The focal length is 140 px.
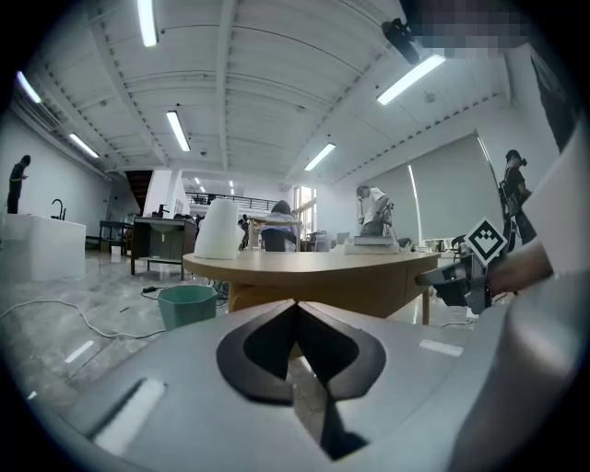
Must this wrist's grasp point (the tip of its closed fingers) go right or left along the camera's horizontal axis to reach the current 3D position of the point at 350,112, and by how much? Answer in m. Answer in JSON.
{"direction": "right", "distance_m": 1.041}

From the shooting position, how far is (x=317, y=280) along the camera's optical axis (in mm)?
151

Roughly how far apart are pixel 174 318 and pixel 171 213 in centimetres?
437.0

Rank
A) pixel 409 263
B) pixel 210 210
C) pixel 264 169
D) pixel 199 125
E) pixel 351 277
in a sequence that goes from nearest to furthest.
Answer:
pixel 351 277 < pixel 210 210 < pixel 409 263 < pixel 199 125 < pixel 264 169

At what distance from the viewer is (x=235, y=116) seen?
6.913 feet

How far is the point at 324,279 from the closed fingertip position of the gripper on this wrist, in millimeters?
51

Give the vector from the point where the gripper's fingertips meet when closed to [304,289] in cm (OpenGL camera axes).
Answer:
(0.6, -1.6, -5.7)

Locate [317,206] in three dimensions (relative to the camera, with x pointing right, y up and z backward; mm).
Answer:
(1058, 1235, -6102)

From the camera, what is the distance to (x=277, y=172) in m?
4.376

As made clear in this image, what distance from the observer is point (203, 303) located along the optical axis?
396 millimetres

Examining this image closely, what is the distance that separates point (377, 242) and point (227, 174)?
16.631 feet

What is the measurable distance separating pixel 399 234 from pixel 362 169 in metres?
2.256

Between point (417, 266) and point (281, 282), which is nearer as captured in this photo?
point (281, 282)

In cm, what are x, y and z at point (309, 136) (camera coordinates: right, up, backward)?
(34.9, 219.7, -277.6)

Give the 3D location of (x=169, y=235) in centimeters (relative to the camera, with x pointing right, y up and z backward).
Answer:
(-167.8, -2.7, -150.4)

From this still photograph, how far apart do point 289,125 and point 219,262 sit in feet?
10.505

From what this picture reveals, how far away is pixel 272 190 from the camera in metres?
6.970

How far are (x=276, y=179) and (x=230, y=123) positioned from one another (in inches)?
89.48

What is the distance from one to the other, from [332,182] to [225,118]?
403.9cm

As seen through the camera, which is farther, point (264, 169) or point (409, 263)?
point (264, 169)

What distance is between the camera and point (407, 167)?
2692 mm

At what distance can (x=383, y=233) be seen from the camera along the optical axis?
181.0 cm

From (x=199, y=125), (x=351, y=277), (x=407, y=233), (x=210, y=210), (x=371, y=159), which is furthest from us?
(x=371, y=159)

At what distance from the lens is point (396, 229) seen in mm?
2996

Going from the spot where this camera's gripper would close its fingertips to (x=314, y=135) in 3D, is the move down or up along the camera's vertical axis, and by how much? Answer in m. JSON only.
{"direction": "up", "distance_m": 2.194}

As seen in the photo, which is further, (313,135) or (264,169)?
(264,169)

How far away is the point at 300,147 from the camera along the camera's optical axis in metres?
3.145
